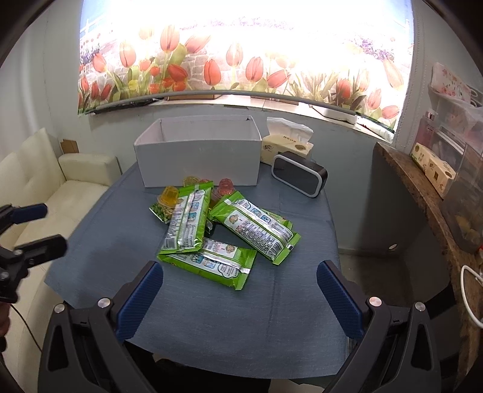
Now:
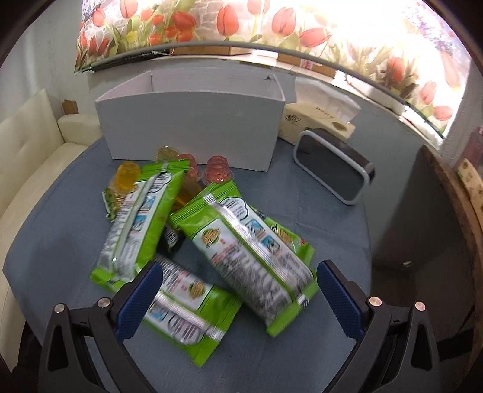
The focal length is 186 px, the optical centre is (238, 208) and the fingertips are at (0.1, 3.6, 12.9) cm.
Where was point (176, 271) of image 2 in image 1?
[216, 242]
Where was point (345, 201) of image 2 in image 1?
[310, 195]
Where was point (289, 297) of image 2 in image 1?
[281, 244]
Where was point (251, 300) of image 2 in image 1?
[260, 247]
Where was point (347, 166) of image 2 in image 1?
[308, 173]
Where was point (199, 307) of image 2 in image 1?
[233, 257]
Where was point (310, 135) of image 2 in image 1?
[280, 158]
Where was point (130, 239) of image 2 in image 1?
[188, 225]
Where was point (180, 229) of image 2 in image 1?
[215, 218]
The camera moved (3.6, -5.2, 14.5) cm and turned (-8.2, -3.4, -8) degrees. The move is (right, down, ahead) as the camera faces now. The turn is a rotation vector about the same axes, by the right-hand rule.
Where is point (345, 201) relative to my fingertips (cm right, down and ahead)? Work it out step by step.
In image 1: (310, 195)
Lens distortion: significant, but it mostly cancels in the depth
With the camera's turn undone = (310, 195) rotated by (8.2, 3.4, 8) degrees = (327, 179)
Disparity in y = 179 - 201 = -22 px
Pixels from centre = 179 - 208 = -29 px
Depth = (focal length * move down - pixels from centre * move ahead) / disparity = (186 * (-5.2) - (-29) * 14.5) / (-22) = (-967.2 - (-420.5)) / (-22) = -546.7 / (-22) = 24.9 cm
Right of the camera ≈ 16.4 cm
Down from the camera ≈ -1.1 cm
From the fingertips = (right, down, depth) - fingertips = (16.4, -1.1, 24.9) - (0.1, 3.6, 12.9) = (16.3, -4.7, 12.0) cm
Between the fingers? no
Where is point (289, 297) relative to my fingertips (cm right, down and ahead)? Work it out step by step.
In image 1: (281, 244)
Lens distortion: too large to triangulate
Estimated depth ≈ 14.4 cm
Right of the camera ≈ 4.5 cm
Down from the camera ≈ 7.7 cm
From the fingertips = (right, down, depth) - fingertips = (4.5, 7.7, 14.4) - (0.1, 3.6, 12.9) = (4.4, 4.1, 1.5) cm
Between the fingers? no
